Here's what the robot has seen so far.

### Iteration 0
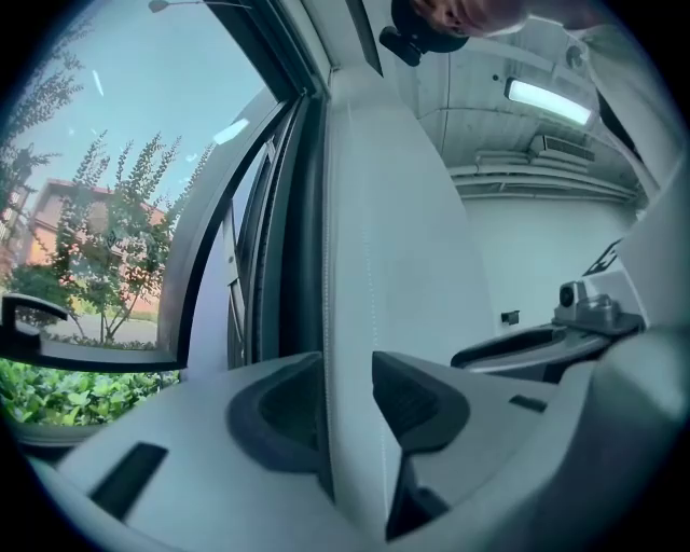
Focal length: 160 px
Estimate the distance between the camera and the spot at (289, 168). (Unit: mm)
245 millimeters

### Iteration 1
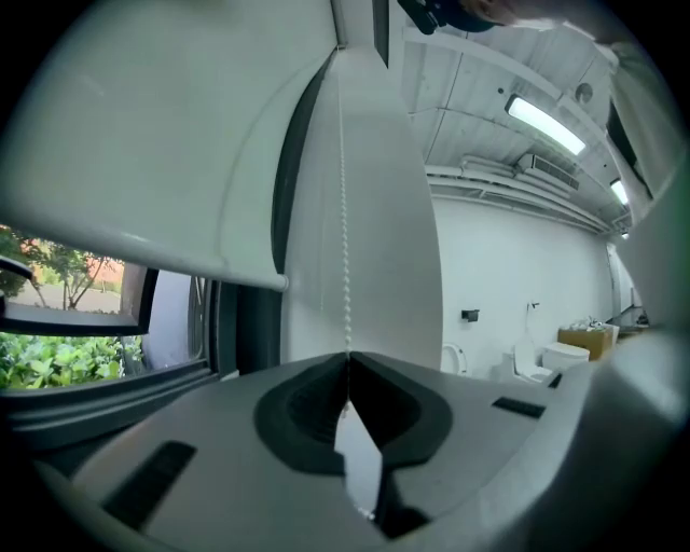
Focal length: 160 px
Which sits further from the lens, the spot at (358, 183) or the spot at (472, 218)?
the spot at (472, 218)
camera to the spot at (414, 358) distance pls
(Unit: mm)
193 millimeters
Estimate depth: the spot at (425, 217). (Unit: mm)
222 millimeters
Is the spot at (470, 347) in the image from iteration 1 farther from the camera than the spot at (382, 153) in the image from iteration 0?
yes
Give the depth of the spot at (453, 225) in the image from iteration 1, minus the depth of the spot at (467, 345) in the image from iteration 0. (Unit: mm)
1624 millimeters
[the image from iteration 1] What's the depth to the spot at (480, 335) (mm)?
1513 millimeters
